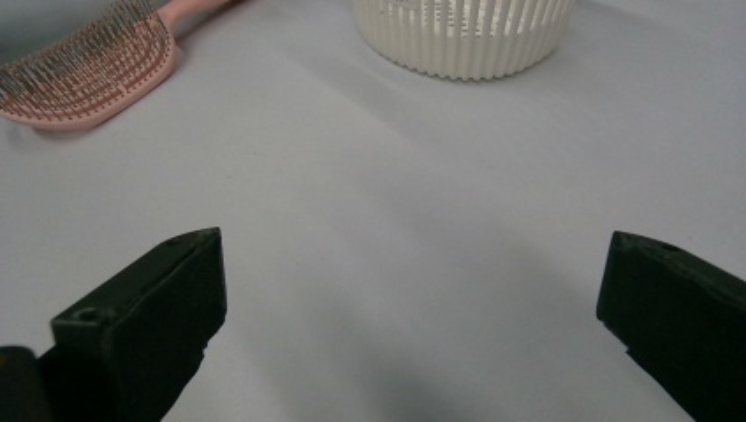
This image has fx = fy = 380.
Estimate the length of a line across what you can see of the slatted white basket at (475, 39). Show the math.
Real size ≈ 12.2 cm
Edge pixels: (366, 39), (558, 39)
Size in the image = 558 − 366 = 192 px
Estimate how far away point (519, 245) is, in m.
0.173
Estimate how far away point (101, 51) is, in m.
0.274
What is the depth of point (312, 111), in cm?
24.0
